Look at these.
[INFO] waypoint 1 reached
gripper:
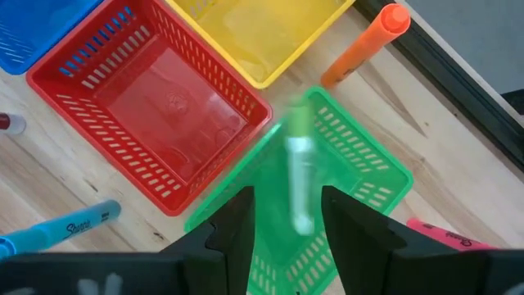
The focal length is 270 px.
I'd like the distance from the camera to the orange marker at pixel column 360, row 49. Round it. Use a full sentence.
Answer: The range from the camera to the orange marker at pixel column 360, row 49 is 18 cm.
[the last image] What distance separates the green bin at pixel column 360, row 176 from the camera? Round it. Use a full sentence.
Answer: From the lens, the green bin at pixel column 360, row 176 is about 26 cm away.
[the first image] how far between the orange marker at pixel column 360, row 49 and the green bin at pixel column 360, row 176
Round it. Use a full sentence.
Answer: Taking depth into account, the orange marker at pixel column 360, row 49 and the green bin at pixel column 360, row 176 are 13 cm apart.
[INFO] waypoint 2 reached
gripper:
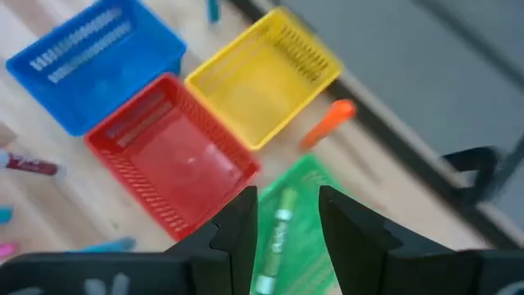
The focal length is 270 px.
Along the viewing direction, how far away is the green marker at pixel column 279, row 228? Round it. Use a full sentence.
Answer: Seen from the camera, the green marker at pixel column 279, row 228 lies at a depth of 30 cm.
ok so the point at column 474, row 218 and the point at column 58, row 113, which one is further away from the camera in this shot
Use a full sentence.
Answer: Between the point at column 474, row 218 and the point at column 58, row 113, the greater distance from the camera belongs to the point at column 474, row 218.
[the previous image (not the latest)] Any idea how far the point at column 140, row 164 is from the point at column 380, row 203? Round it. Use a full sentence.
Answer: A straight line from the point at column 140, row 164 to the point at column 380, row 203 would be 20 cm long.
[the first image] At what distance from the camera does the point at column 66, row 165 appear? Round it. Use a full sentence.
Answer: The estimated depth of the point at column 66, row 165 from the camera is 25 cm.
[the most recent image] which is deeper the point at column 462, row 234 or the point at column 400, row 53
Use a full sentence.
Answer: Of the point at column 462, row 234 and the point at column 400, row 53, the one farther from the camera is the point at column 400, row 53.
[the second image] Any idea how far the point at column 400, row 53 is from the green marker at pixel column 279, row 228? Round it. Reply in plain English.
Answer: Straight-line distance, the point at column 400, row 53 to the green marker at pixel column 279, row 228: 134 cm.
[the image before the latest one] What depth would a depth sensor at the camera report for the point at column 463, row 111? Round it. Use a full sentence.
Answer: The camera is separated from the point at column 463, row 111 by 27 cm.
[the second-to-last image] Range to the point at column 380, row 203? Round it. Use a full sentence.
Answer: The picture puts the point at column 380, row 203 at a depth of 23 cm.
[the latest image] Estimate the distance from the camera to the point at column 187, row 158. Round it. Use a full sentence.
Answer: The z-distance from the camera to the point at column 187, row 158 is 33 cm.
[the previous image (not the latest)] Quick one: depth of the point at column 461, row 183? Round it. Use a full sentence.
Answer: The point at column 461, row 183 lies at roughly 27 cm from the camera.
